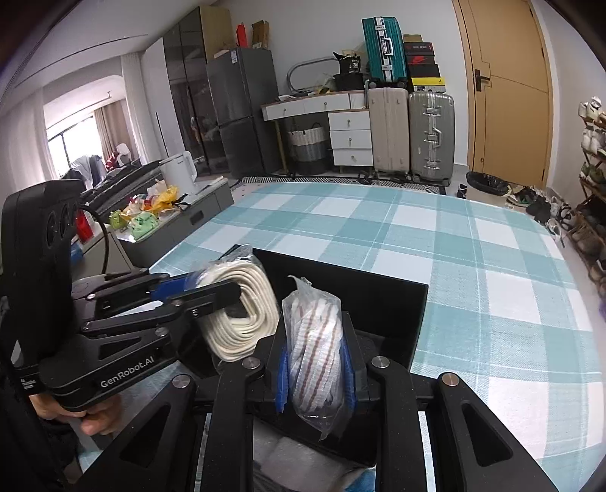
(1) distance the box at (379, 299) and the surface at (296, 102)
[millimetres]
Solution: 1990
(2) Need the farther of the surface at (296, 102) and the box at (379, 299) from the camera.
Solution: surface at (296, 102)
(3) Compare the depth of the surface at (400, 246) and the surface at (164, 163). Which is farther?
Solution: surface at (164, 163)
